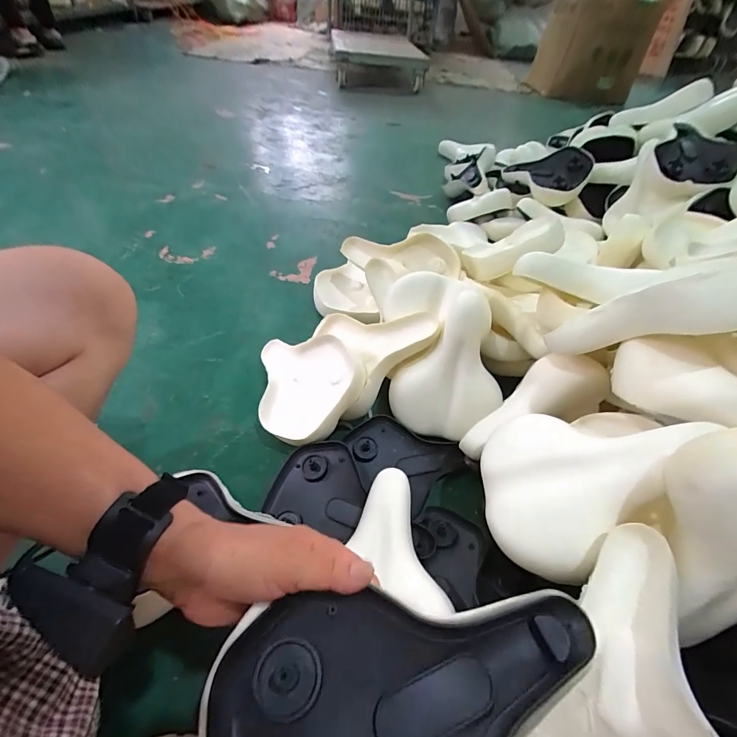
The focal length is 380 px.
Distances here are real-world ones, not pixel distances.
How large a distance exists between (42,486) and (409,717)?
260 mm

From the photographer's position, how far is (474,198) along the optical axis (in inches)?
48.24

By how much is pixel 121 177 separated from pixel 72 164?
205 mm

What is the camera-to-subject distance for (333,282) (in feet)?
3.023

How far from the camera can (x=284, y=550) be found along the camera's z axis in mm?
250

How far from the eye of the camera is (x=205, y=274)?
99.7 centimetres

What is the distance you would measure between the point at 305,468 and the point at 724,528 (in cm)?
48.7

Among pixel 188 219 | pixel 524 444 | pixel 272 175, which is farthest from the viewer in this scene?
pixel 272 175

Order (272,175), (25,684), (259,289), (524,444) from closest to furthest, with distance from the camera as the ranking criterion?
(25,684) → (524,444) → (259,289) → (272,175)

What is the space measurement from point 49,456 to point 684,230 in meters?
0.948

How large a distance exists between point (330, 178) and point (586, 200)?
2.982 ft

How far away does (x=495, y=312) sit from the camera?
69.7 centimetres

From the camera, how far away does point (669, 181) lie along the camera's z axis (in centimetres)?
92.1

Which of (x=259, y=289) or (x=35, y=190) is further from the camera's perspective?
(x=35, y=190)

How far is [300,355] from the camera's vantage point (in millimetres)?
687

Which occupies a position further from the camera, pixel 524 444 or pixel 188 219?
pixel 188 219

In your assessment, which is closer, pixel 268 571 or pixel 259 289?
pixel 268 571

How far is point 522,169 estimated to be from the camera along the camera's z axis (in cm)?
119.8

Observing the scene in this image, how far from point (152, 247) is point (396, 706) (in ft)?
3.875

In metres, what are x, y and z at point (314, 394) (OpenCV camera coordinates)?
(-0.092, 0.044, 0.654)

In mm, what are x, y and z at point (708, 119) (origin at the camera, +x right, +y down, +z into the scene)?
(983, -720, 1105)

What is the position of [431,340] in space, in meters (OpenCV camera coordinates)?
(0.105, -0.046, 0.634)

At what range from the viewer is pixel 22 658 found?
10.66 inches
